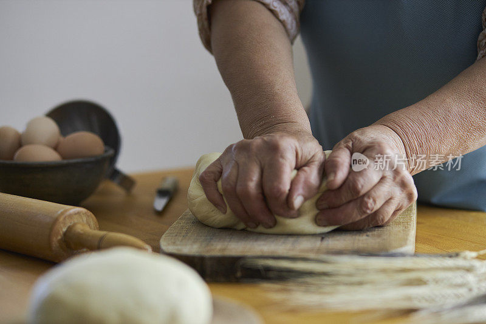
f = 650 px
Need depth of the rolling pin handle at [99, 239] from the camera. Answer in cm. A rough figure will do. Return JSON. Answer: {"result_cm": 65}
